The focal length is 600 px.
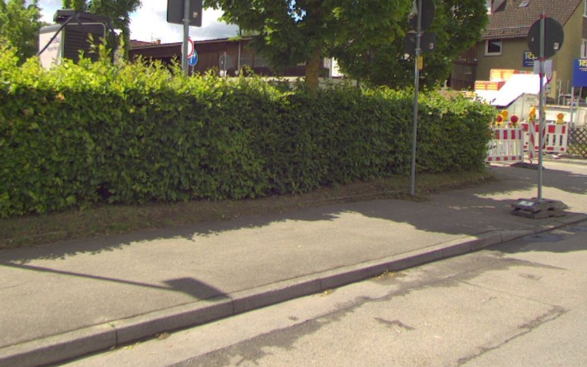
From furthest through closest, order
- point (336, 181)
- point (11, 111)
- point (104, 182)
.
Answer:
1. point (336, 181)
2. point (104, 182)
3. point (11, 111)

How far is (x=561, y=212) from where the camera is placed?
9619 mm

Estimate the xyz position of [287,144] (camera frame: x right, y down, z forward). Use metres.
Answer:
(-0.10, -0.55, 8.87)

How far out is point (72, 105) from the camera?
6345mm

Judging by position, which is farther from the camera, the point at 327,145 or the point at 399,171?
the point at 399,171

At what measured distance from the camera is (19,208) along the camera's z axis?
6159mm

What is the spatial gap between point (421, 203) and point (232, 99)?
3515 millimetres

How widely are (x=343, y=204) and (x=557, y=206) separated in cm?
327

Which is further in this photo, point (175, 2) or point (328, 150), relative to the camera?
point (328, 150)

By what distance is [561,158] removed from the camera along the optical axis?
782 inches

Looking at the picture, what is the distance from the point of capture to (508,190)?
11.8 meters

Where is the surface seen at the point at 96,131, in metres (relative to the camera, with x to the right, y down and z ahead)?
(-2.23, -0.56, 6.58)

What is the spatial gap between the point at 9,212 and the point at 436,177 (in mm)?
8114

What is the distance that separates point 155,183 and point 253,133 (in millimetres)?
1669

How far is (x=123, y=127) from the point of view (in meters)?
6.81

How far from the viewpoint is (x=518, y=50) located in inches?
1563

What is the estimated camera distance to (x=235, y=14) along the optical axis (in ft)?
32.4

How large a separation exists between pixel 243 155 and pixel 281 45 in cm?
206

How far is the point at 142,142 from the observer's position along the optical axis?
7.04 metres

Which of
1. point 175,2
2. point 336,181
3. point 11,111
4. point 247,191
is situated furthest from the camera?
point 336,181

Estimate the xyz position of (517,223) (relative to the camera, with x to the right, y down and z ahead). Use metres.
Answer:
(2.94, 0.49, 8.54)

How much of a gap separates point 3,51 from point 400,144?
7222 millimetres

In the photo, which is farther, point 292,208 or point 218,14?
point 218,14
